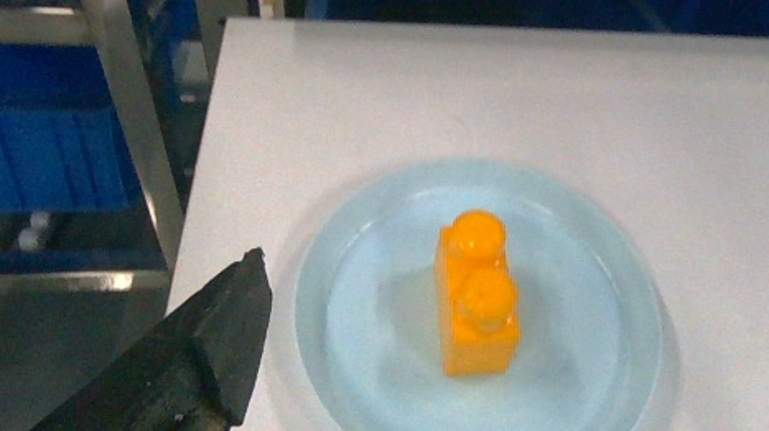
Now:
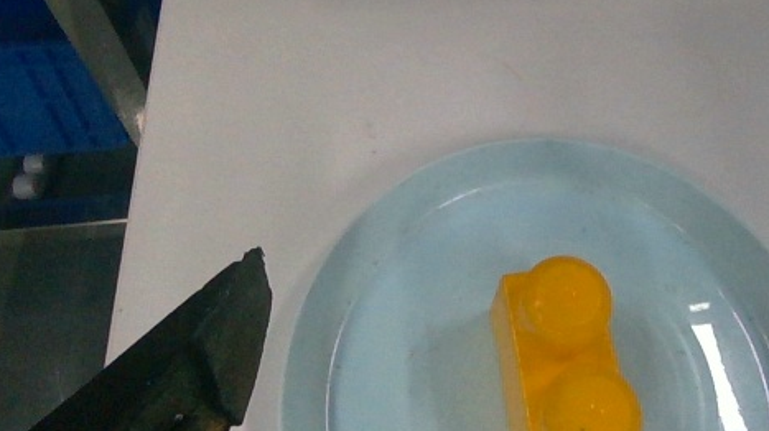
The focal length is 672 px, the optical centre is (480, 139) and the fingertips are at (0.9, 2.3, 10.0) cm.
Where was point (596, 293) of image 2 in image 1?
[496, 230]
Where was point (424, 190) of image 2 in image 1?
[394, 187]
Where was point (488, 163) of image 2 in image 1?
[439, 173]
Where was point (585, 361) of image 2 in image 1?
[486, 267]
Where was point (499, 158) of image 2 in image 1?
[447, 171]
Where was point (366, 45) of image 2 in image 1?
[360, 100]
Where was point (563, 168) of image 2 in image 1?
[491, 180]
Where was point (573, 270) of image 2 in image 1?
[483, 217]
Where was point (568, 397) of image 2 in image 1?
[474, 282]
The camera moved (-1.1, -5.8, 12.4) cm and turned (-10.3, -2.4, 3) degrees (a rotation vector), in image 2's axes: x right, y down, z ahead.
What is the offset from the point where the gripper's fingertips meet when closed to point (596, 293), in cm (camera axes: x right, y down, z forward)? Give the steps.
In image 1: (496, 230)
Lens distortion: small
Corrected for the turn = (496, 230) rotated by (10.3, 2.4, -3) degrees = (526, 107)
Disparity in y = 107 - 293 = -186 px
Pixels from centre = 107 - 139 = -32 px
Depth = (focal length · move down - pixels from centre · move ahead) / disparity = (672 · (-5.8) - (-32) · 12.4) / (-186) = (-3897.6 - (-396.8)) / (-186) = -3500.8 / (-186) = 18.8 cm
Right of the camera = (x - centre x) · depth / focal length = (596 - 480) · 18.8 / 672 = 3.2 cm
Down from the camera = (y - centre y) · depth / focal length = (293 - 139) · 18.8 / 672 = 4.3 cm
From the fingertips = (right, down, depth) - fingertips = (3.2, 4.3, 18.8) - (0.9, 2.3, 10.0) = (2.3, 2.0, 8.8) cm
Would the fingertips close on that exact spot? no
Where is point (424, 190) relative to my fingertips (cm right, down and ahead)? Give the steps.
In image 1: (394, 187)
Lens distortion: small
Corrected for the turn = (394, 187) rotated by (10.3, 2.4, -3) degrees = (422, 70)
Disparity in y = 70 - 190 = -120 px
Pixels from centre = 70 - 139 = -69 px
Depth = (focal length · move down - pixels from centre · move ahead) / disparity = (672 · (-5.8) - (-69) · 12.4) / (-120) = (-3897.6 - (-855.6)) / (-120) = -3042 / (-120) = 25.4 cm
Right of the camera = (x - centre x) · depth / focal length = (424 - 480) · 25.4 / 672 = -2.1 cm
Down from the camera = (y - centre y) · depth / focal length = (190 - 139) · 25.4 / 672 = 1.9 cm
From the fingertips = (right, down, depth) - fingertips = (-2.1, 1.9, 25.4) - (0.9, 2.3, 10.0) = (-3.0, -0.4, 15.4) cm
Would the fingertips close on that exact spot? no
